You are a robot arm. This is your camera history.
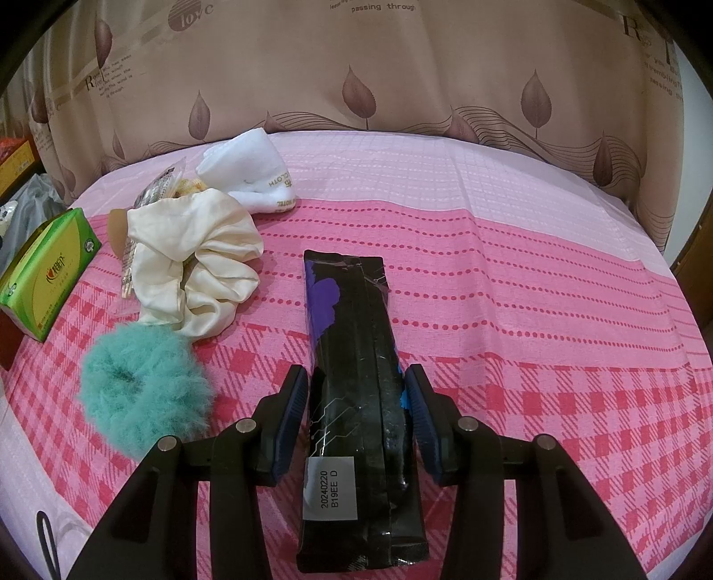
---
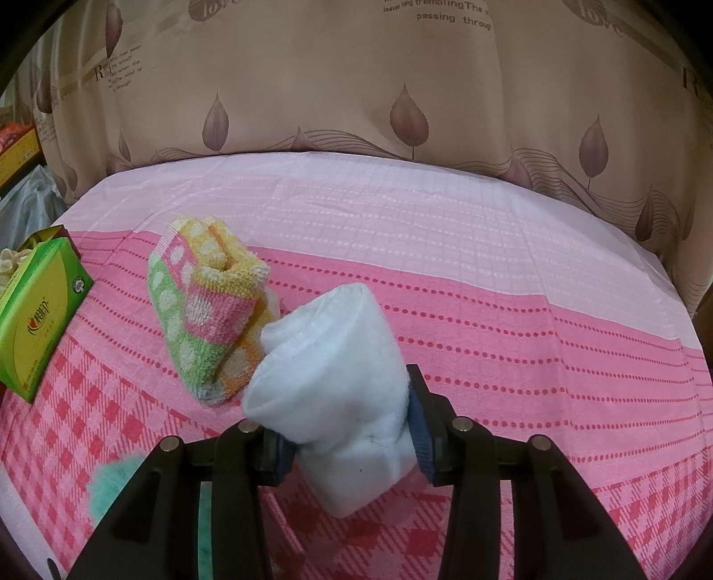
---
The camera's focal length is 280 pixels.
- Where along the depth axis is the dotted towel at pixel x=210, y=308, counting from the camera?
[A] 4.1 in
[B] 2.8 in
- A
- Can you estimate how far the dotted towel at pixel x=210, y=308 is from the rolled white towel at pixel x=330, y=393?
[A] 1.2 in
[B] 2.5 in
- B
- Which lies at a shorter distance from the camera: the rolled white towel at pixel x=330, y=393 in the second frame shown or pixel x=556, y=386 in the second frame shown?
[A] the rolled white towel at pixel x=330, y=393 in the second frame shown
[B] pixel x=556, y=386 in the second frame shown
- A
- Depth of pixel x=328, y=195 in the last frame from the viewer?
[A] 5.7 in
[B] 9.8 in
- B
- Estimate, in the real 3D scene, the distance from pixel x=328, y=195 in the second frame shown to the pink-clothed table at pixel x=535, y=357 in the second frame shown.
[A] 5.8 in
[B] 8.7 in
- B
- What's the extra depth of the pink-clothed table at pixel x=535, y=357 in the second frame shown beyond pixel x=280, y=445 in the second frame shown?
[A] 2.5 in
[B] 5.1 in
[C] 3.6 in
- A
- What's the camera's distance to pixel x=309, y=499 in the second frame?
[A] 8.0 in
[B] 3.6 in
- B
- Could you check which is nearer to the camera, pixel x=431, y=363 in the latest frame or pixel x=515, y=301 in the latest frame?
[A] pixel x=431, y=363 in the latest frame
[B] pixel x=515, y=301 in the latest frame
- A
